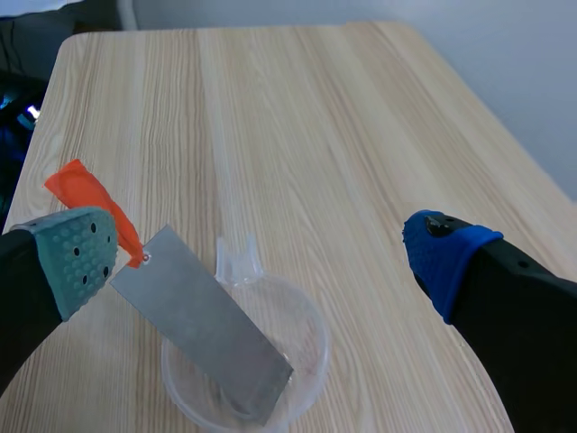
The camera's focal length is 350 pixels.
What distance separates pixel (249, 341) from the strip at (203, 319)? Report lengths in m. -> That's roughly 0.04 metres.
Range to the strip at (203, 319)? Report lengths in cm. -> About 20 centimetres from the camera.
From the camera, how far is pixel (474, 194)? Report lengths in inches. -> The camera is 16 inches from pixel (474, 194).
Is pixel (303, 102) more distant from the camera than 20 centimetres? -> yes
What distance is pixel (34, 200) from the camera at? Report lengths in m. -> Roughly 0.35 metres.
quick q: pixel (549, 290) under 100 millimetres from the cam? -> yes
